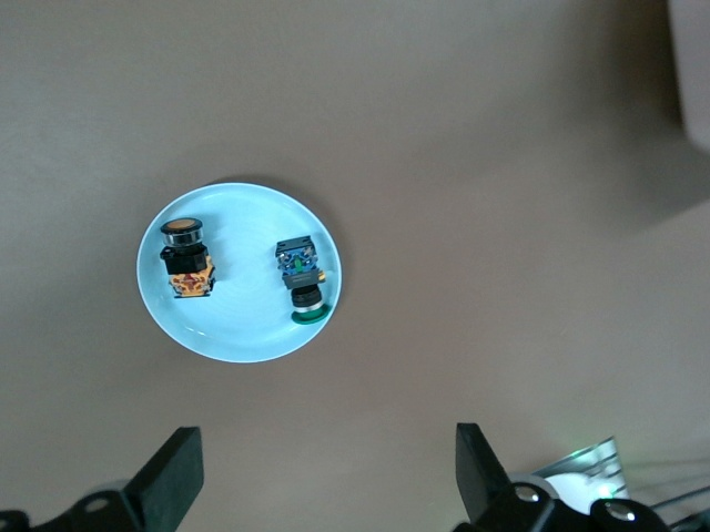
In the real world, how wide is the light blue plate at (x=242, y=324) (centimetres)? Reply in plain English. Probably around 18.4 centimetres.
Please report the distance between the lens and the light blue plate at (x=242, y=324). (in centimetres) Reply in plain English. Close to 43.8 centimetres.
